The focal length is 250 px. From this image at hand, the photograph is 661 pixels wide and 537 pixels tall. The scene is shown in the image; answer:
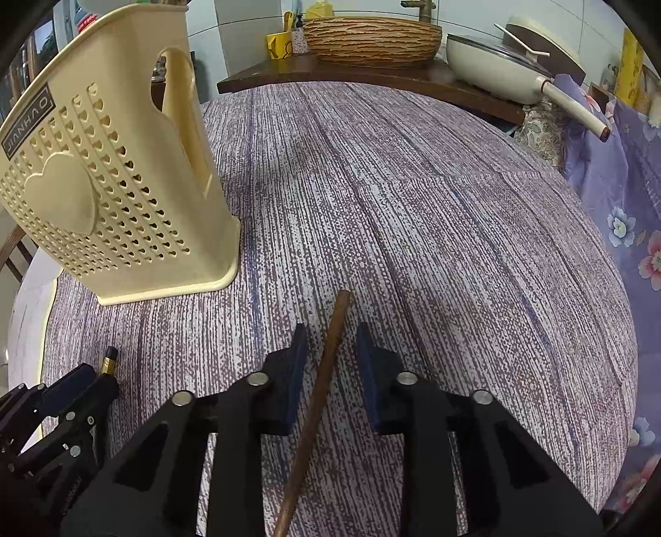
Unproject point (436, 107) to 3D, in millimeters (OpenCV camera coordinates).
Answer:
(161, -245, 310)

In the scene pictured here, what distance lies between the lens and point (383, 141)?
0.239m

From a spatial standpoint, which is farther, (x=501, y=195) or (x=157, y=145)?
(x=501, y=195)

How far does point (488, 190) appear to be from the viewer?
194 mm

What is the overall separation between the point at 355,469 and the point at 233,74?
0.885 metres

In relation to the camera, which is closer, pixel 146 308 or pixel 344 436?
pixel 344 436

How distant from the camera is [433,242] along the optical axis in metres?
0.162

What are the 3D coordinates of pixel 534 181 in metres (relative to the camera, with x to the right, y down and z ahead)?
(0.231, -0.097, 0.209)

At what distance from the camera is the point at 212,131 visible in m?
0.280

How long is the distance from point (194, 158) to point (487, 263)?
0.610 ft

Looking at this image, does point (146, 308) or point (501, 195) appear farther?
point (501, 195)

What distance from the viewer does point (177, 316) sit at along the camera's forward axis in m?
0.136

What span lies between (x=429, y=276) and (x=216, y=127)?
12.98 inches

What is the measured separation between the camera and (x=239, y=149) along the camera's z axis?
24.0cm

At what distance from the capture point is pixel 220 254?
13.6cm

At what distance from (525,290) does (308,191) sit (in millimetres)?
177

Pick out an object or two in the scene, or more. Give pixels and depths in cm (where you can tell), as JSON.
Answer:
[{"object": "long cream handle", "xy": [577, 111]}, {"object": "dark wooden board", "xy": [372, 78], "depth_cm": 43.8}, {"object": "yellow mug", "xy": [279, 45]}, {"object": "lilac floral fabric", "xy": [632, 198]}, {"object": "woven straw-coloured basket", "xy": [372, 39]}, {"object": "table", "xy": [413, 198], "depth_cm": 18.5}]

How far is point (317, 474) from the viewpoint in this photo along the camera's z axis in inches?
3.48
